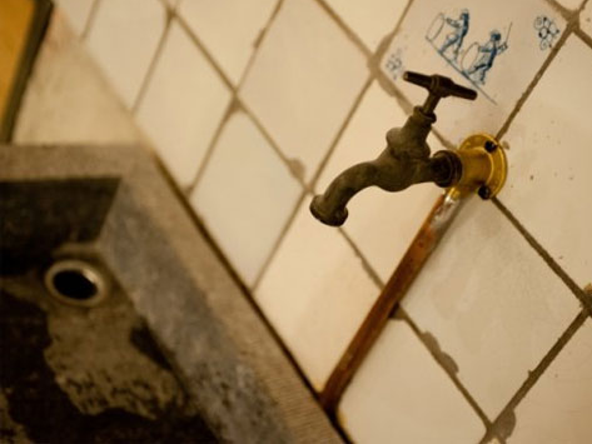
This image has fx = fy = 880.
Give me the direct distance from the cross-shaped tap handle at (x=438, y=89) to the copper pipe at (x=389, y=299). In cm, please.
About 23.3 cm.
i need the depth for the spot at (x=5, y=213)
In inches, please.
38.8 in, roughly.
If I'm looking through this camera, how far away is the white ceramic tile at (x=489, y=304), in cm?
The white ceramic tile at (x=489, y=304) sits about 77.6 cm away.
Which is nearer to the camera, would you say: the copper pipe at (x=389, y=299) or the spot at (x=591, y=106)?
The spot at (x=591, y=106) is closer.
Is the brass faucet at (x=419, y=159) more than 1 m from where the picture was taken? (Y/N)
N
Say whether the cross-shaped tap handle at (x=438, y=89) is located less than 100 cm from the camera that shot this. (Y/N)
Y
